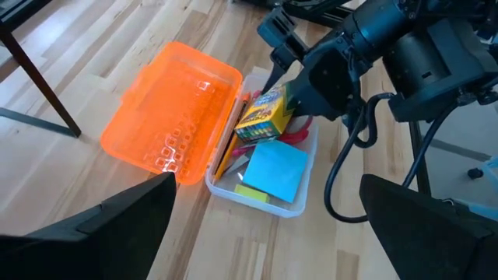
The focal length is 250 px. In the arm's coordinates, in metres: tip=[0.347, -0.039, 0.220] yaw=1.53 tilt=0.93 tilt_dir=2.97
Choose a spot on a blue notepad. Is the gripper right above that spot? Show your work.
Blue notepad: at (279, 170)
Where the gripper would land: (226, 262)
Error right in the image ≈ 0.067 m
Error up in the image ≈ 0.118 m
Image right, in the arm's axes = (cos(yaw), sin(yaw)) = (cos(1.53), sin(1.53)) = (0.041, 0.999)
Image up, in the arm's axes = (-sin(yaw), cos(yaw)) = (-0.999, 0.041)
Move = error right × image right + error up × image up = 0.067 × (0.041, 0.999) + 0.118 × (-0.999, 0.041) = (-0.115, 0.072) m
New position = tip + move = (0.347, -0.039) + (-0.115, 0.072) = (0.232, 0.033) m
Length of the move = √((-0.115)² + 0.072²) = 0.136 m
Lined up (within 0.02 m)? 0.136 ≥ 0.02, so no
